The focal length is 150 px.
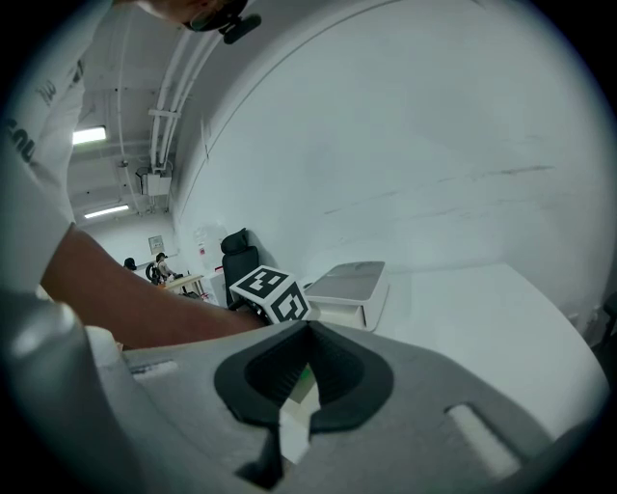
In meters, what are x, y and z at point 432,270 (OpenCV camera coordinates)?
(0.454, 0.084, 0.446)

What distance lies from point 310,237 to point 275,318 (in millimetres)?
615

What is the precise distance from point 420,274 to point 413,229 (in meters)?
0.169

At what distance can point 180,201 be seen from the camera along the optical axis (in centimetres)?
247.3

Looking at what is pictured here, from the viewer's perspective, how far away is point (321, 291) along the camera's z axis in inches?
15.02

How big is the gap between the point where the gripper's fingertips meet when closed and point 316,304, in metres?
0.296

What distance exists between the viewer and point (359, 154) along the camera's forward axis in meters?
0.515

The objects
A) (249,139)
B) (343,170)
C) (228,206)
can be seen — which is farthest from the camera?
(228,206)

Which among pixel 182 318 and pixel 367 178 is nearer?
pixel 182 318

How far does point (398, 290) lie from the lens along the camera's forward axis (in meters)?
0.416

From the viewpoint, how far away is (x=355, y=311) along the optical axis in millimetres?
290

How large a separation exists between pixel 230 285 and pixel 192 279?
6.779 ft

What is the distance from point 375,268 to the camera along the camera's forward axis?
1.415ft

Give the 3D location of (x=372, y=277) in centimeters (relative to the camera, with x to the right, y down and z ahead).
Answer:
(17.3, 8.1, 38.1)

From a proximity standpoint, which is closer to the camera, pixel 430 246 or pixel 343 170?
pixel 430 246

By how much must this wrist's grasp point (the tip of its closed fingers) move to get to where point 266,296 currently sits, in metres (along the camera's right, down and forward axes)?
(-0.042, 0.002, 0.050)

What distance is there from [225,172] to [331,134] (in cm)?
103.4

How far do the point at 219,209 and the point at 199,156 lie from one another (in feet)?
3.191

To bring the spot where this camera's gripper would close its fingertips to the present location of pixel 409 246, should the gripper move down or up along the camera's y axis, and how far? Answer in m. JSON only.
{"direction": "up", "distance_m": 0.058}

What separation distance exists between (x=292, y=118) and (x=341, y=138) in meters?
0.338

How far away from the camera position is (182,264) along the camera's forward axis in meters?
3.945

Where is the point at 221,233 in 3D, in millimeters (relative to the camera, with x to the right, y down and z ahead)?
(-875, -147, 1306)

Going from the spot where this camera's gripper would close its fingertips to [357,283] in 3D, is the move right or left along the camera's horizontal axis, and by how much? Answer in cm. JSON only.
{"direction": "right", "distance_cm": 13.3}

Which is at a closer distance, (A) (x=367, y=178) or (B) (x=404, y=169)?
(B) (x=404, y=169)

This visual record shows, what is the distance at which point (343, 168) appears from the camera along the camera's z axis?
22.27 inches

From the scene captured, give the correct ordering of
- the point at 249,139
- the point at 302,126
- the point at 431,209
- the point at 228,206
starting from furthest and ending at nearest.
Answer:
the point at 228,206, the point at 249,139, the point at 302,126, the point at 431,209

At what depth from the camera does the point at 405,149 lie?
41.3 cm
